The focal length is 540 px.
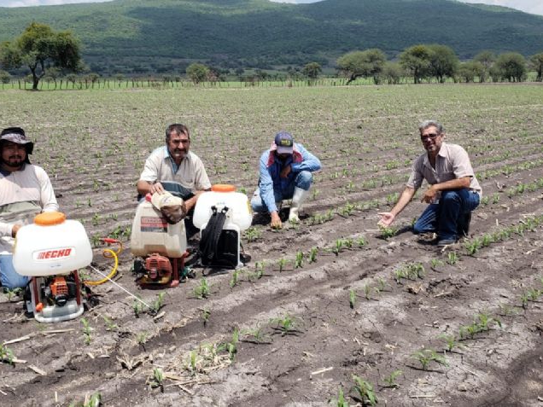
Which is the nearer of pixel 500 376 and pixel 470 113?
pixel 500 376

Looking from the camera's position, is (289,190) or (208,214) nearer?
(208,214)

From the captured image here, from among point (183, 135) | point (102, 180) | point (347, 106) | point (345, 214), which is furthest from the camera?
point (347, 106)

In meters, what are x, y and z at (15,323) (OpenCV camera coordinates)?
(-2.25, 1.06, 4.67)

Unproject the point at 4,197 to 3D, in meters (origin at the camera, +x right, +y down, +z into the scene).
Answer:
(-2.66, -0.06, 5.27)

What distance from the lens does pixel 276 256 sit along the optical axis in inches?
256

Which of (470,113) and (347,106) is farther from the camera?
(347,106)

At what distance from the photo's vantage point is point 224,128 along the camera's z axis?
20.4 metres

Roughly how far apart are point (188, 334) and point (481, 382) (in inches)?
90.5

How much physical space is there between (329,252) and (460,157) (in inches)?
79.6

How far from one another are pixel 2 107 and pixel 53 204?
2945cm

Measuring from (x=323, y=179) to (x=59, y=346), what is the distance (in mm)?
7390

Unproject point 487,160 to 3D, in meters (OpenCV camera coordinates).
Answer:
(5.09, -1.01, 12.97)

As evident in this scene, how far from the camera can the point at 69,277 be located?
486cm

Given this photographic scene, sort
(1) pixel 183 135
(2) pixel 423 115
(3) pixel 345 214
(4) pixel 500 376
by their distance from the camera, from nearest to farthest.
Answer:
1. (4) pixel 500 376
2. (1) pixel 183 135
3. (3) pixel 345 214
4. (2) pixel 423 115

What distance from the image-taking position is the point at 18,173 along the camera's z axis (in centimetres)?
533

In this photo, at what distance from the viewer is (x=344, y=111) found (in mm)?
28290

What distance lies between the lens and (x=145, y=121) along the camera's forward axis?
22660mm

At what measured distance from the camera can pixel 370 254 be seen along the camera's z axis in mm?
6575

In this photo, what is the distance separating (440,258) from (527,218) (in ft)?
7.67

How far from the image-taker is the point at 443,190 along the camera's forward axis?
688cm

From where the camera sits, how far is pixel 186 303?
16.9 ft

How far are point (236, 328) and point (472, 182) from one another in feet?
13.2
